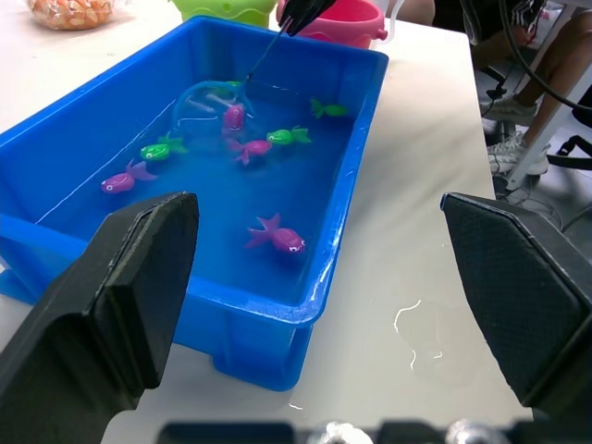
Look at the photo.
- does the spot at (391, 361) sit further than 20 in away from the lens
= No.
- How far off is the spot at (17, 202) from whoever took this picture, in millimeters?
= 209
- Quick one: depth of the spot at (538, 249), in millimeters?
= 64
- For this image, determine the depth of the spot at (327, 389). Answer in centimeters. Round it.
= 20
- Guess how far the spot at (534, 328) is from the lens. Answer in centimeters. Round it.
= 6
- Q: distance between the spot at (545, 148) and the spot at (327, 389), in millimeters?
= 1227
